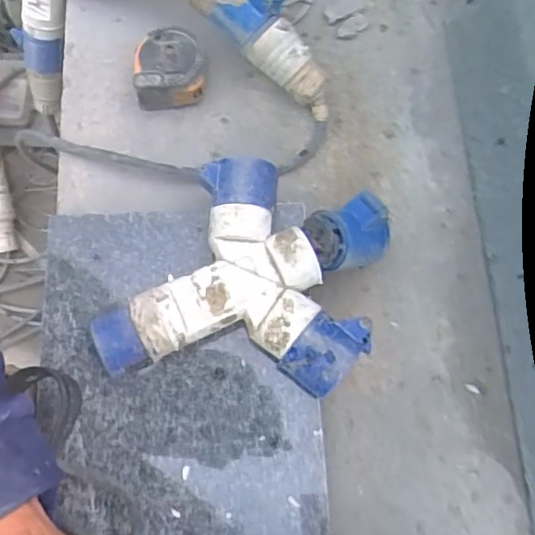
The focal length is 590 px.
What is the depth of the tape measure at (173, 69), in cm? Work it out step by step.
Edge pixels: (167, 27), (167, 110)
Physical span ~ 7.9 cm
Span in the image = 110 - 27 = 83 px
Depth = focal length * physical span / span in the image = 590 * 7.9 / 83 = 56.2 cm
